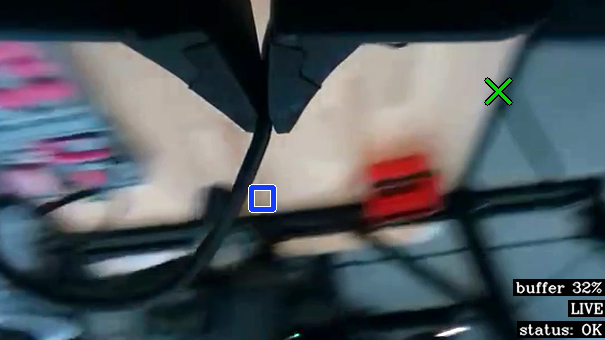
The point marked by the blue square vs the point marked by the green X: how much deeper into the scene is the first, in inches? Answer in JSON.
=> {"answer_in": 6.1}
